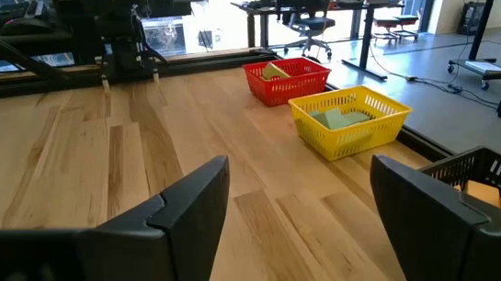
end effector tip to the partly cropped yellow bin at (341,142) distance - 302 mm
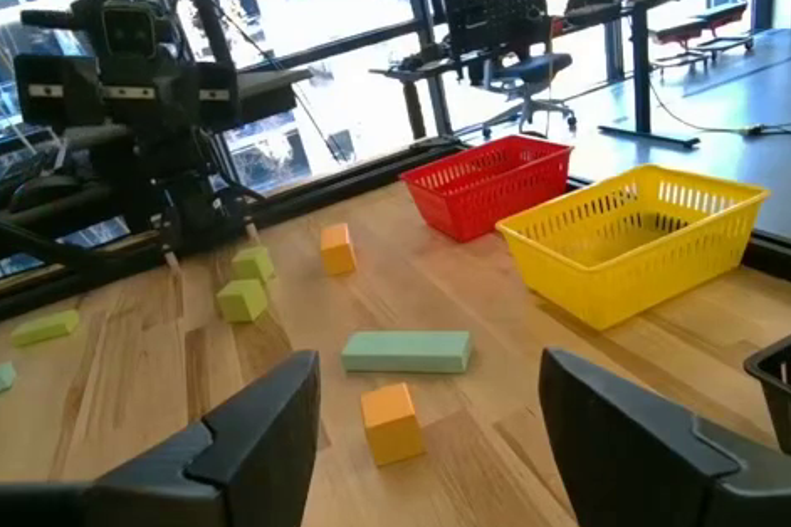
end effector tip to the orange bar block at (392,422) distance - 193 mm
